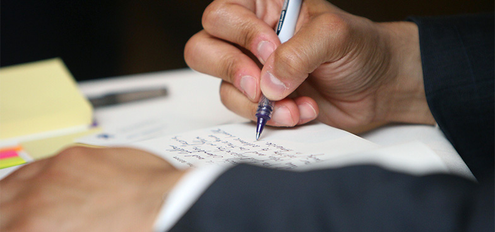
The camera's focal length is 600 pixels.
How far off is the pen at (127, 97) from whoever took this picture? Roughly is fine.
Answer: ~23 inches
How far does the camera sit from the spot at (269, 95)? Roughly is fine.
Answer: ~17 inches
Ranking the spot at (271, 98) and the spot at (109, 98) by distance from the camera, which comes out farther?
Answer: the spot at (109, 98)
